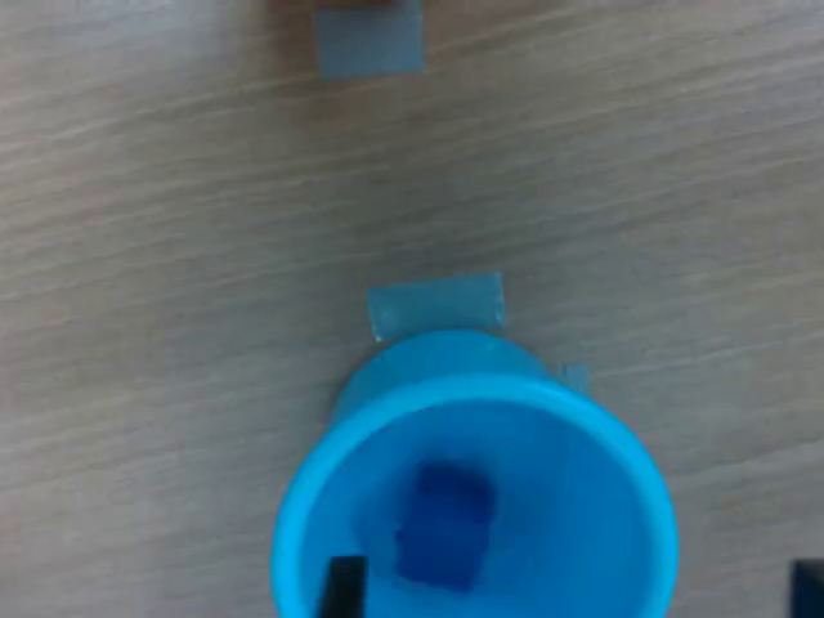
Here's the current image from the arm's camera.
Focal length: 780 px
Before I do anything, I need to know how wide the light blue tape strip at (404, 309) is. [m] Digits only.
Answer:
0.017
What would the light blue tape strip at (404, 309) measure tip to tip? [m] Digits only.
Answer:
0.044
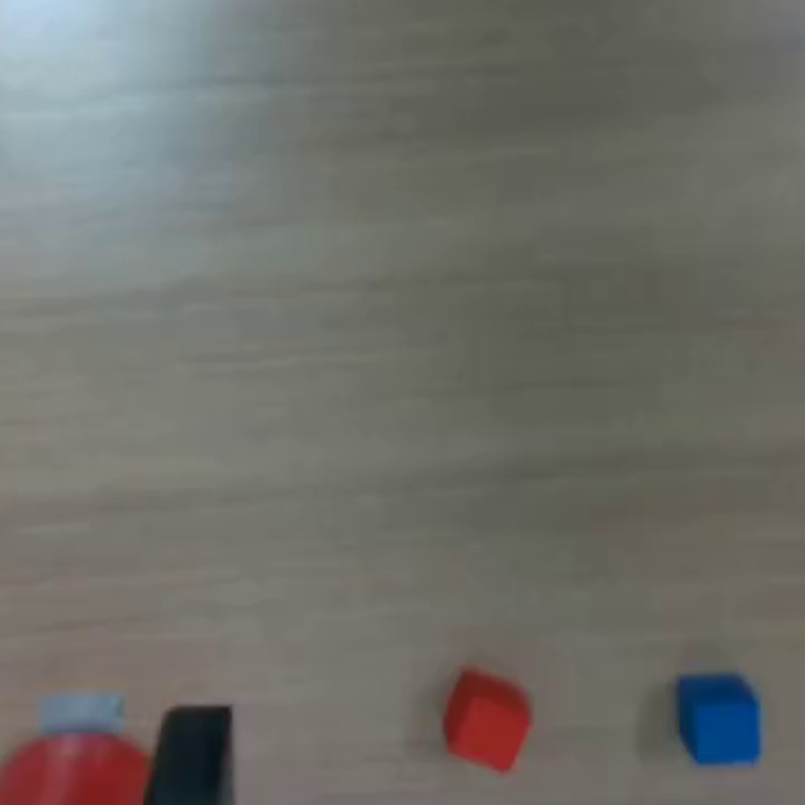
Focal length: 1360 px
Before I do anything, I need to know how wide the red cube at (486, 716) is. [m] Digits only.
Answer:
0.031
